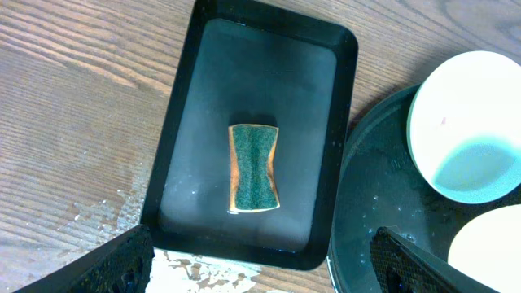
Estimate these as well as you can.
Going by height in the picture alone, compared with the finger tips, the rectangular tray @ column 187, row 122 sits higher.
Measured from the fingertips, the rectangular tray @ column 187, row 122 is 0.228 metres away.
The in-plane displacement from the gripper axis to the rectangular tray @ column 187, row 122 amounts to 0.083 metres left and 0.034 metres down.
